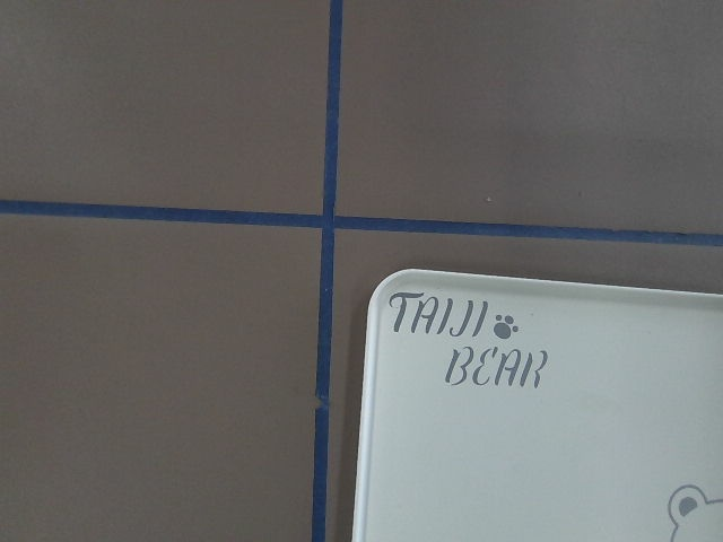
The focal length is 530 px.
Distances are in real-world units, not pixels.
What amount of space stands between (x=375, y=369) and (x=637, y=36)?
361mm

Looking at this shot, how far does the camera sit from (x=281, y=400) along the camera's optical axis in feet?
1.282

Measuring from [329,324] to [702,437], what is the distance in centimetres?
31.7

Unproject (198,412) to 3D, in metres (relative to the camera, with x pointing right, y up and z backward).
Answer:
(-0.119, -0.101, -0.383)

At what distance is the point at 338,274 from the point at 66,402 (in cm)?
21.5

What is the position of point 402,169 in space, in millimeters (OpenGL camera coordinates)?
(32, 82, -416)

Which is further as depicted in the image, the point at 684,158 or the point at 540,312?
the point at 684,158

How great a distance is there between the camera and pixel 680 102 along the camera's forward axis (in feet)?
1.474

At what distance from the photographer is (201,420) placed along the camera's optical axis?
383 millimetres

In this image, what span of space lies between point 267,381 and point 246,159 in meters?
0.168

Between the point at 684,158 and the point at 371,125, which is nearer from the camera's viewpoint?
the point at 371,125

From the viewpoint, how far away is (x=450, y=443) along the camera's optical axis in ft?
1.312

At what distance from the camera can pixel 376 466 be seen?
0.392m

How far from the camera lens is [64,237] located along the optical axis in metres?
0.382

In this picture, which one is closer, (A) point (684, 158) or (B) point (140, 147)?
(B) point (140, 147)

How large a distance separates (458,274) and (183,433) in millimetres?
234

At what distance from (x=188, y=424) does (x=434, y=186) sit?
0.259 meters

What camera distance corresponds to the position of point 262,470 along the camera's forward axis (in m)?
0.385

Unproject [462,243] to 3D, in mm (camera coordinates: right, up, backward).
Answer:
(80, 24, -417)

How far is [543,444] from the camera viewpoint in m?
0.409

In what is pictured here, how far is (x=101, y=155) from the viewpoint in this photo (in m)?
0.389
